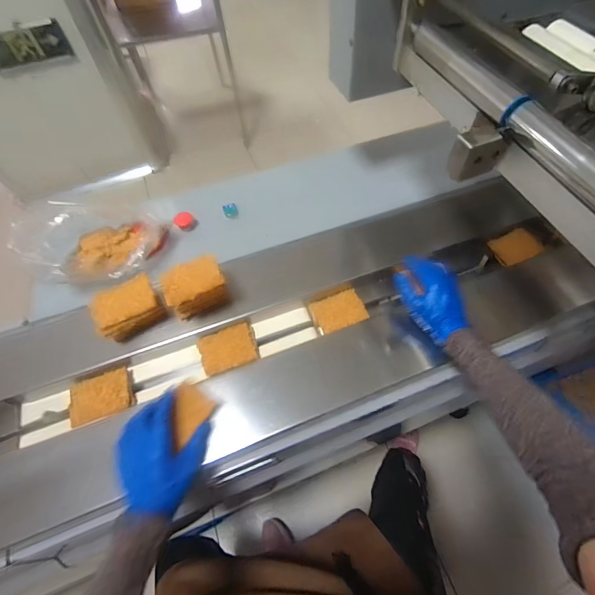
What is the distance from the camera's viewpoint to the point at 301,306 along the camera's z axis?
2.194 feet

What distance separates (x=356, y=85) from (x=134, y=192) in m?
1.667

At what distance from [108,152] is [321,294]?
5.914 feet

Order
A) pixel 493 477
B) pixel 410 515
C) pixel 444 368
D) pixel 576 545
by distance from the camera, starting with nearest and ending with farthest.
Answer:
pixel 576 545 < pixel 444 368 < pixel 410 515 < pixel 493 477

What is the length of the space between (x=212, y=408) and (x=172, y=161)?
6.510 feet

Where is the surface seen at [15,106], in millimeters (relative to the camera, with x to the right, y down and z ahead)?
(-1265, -868, 1631)

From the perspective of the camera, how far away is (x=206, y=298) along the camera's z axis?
0.599 m

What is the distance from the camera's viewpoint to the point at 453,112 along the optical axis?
1.520ft

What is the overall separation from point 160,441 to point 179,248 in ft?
1.436

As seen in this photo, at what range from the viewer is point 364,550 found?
0.724 meters

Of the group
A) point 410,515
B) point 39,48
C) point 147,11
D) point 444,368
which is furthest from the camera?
point 147,11

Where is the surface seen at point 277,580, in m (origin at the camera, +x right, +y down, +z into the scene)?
(-0.030, 0.466, 0.618)

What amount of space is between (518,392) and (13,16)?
6.974 feet

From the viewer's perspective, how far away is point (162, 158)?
207.6 centimetres

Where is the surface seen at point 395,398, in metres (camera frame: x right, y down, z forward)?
(0.167, 0.168, 0.601)

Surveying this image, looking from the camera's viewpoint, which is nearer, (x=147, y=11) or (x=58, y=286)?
(x=58, y=286)

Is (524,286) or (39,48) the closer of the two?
(524,286)

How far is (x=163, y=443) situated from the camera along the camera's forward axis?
0.480 meters

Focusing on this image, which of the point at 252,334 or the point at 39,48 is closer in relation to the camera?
the point at 252,334

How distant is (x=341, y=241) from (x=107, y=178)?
5.119 ft

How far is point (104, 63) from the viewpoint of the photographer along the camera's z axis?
158.4 cm

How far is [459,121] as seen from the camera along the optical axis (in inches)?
17.98

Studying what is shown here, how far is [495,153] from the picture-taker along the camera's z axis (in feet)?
1.267
